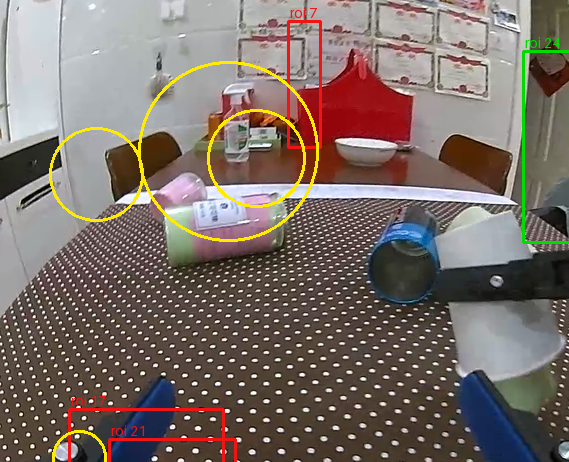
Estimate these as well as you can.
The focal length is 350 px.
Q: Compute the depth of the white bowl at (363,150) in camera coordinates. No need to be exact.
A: Roughly 85 cm
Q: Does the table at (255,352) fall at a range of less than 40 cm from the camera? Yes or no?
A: Yes
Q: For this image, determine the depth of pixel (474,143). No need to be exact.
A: Roughly 109 cm
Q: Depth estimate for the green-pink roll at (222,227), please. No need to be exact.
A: Roughly 37 cm
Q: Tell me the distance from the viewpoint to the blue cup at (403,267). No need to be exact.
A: Roughly 30 cm
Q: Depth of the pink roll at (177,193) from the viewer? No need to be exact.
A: Roughly 49 cm
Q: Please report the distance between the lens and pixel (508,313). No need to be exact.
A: Roughly 16 cm
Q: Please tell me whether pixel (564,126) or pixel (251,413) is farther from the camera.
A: Pixel (564,126)
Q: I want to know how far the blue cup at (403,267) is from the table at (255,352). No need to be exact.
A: Roughly 15 cm
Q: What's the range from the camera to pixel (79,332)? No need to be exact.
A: Roughly 28 cm
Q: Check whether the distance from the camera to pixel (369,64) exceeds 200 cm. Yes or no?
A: No
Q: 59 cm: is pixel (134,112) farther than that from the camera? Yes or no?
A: Yes
